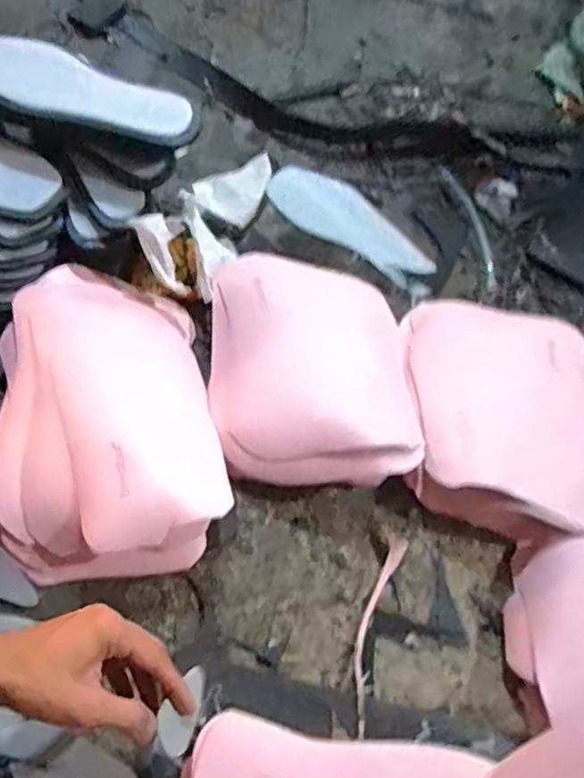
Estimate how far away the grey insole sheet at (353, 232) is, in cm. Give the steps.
Edge pixels: (271, 177), (436, 271)
Physical size ≈ 24.3 cm
Size in pixels = √((436 − 271)² + (271 − 177)²) = 190 px
Focal length ≈ 630 px
Distance = focal length × physical size ÷ size in pixels = 630 × 24.3 ÷ 190 = 80.6 cm
